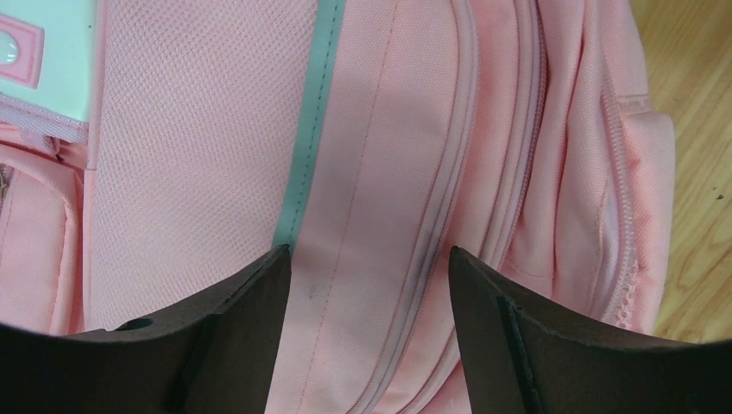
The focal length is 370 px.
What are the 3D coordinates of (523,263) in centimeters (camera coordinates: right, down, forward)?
(6.1, 2.1, 15.1)

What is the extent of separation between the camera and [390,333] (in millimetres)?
157

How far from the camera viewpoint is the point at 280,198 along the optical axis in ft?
0.497

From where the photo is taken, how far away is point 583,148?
0.129 m

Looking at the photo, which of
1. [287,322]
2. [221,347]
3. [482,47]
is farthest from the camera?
[287,322]

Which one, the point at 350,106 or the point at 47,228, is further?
the point at 47,228

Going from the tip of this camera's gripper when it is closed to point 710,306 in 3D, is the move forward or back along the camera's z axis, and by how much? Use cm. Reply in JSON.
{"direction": "forward", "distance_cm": 3.1}

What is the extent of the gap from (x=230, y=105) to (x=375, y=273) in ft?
0.288

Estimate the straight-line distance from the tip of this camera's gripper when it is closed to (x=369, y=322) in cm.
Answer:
3.0

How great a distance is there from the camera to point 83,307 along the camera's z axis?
0.174 m

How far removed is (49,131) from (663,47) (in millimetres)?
273

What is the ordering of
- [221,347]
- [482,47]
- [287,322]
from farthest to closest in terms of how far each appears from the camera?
[287,322] > [482,47] > [221,347]

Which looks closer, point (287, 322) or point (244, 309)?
point (244, 309)

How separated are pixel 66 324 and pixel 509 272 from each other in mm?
206

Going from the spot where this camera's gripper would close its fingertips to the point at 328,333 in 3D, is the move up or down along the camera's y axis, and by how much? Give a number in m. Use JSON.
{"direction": "down", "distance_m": 0.035}

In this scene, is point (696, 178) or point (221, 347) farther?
point (696, 178)

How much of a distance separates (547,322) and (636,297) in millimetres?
85

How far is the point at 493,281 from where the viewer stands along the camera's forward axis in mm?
106

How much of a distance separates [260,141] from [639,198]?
0.463 feet

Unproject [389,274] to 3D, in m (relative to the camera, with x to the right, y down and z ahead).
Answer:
(0.007, 0.026, 0.152)

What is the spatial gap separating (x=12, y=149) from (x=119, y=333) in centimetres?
15.9

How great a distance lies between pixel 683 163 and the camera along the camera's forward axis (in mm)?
173

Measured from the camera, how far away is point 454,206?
5.70 inches

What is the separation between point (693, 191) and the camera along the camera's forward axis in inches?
6.83

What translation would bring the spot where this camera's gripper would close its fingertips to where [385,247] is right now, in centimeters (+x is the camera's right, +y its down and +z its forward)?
(0.6, -0.3, 0.0)

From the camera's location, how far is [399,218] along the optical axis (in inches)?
5.75

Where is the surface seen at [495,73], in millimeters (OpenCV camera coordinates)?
(45, -50, 136)
